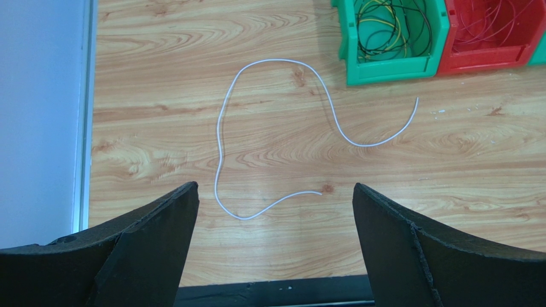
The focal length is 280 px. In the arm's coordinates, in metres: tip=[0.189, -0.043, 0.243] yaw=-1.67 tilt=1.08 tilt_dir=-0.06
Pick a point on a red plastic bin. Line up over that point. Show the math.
Red plastic bin: pixel (501, 41)
Spot straight below the gripper: (288, 204)
Offset right in the picture ≈ 0.307 m
Offset up in the picture ≈ 0.232 m
Picture right, in the arm's axes = (cos(yaw), sin(yaw)) = (cos(-1.67), sin(-1.67)) = (-0.099, -0.995)
Picture up, in the arm's axes = (-sin(yaw), cos(yaw)) = (0.995, -0.099)
Move = offset right * picture right + offset up * picture up = 0.307 * (-0.099, -0.995) + 0.232 * (0.995, -0.099) = (0.200, -0.328) m
Target = tip + move = (0.189, -0.043) + (0.200, -0.328) = (0.389, -0.371) m
Length of the move = sqrt(0.200^2 + (-0.328)^2) = 0.384 m
Lined up before the move (within 0.02 m)? 0.384 >= 0.02, so no
